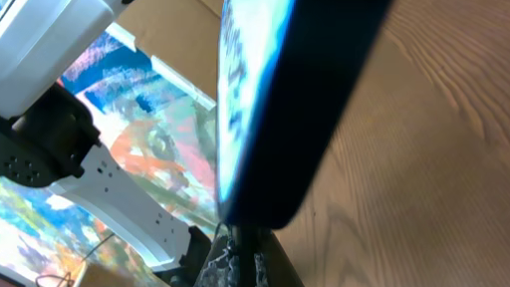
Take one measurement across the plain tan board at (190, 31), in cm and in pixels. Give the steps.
Real span ≈ 19.2 cm
Endpoints: (163, 61), (210, 10)
Span in the image = √((210 - 163)² + (61 - 10)²) = 69 px
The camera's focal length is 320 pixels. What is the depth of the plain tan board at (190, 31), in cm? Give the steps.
Depth = focal length · real span / span in the image = 320 · 19.2 / 69 = 89.0 cm
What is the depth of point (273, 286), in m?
0.07
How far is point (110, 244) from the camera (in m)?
1.41
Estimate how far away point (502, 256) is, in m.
0.29
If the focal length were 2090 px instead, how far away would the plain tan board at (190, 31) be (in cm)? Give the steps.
Depth = focal length · real span / span in the image = 2090 · 19.2 / 69 = 581.6 cm
